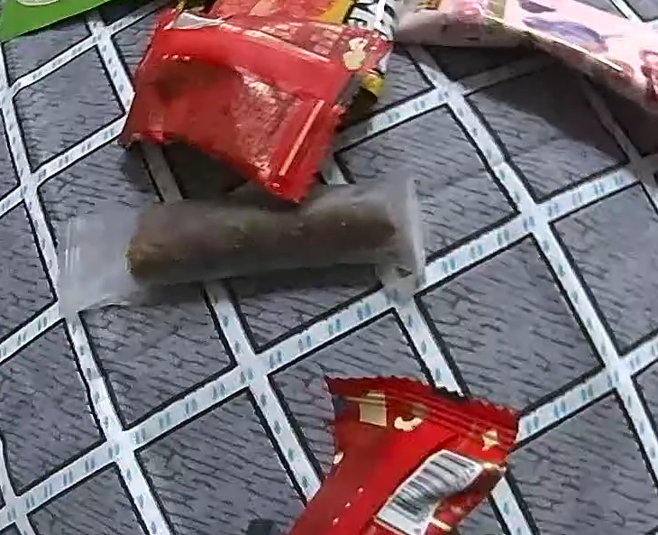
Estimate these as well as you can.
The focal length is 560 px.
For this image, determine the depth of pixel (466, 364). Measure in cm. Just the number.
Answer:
14.0
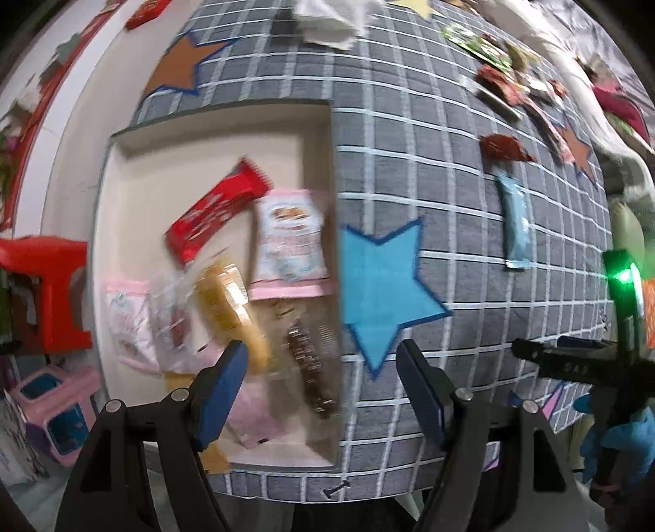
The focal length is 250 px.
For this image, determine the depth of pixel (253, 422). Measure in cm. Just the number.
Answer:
18.6
